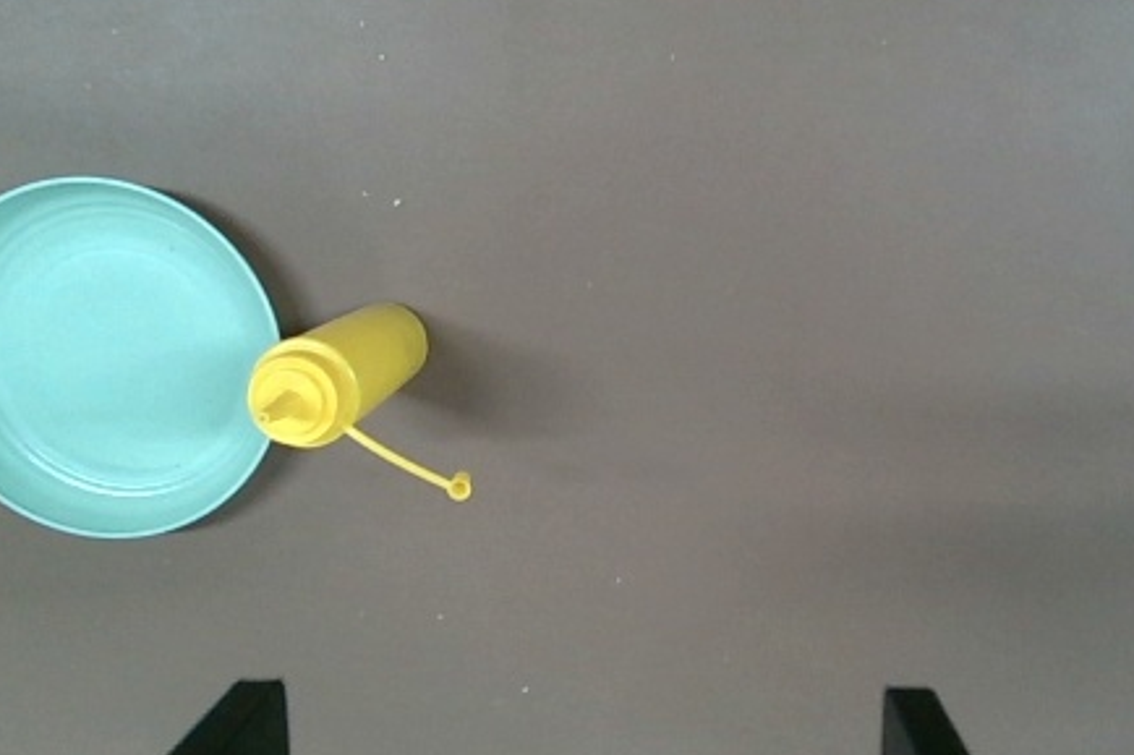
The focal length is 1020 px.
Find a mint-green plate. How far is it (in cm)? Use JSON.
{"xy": [95, 325], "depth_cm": 55.8}
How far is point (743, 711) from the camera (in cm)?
60.2
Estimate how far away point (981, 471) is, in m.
0.578
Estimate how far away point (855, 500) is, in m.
0.580
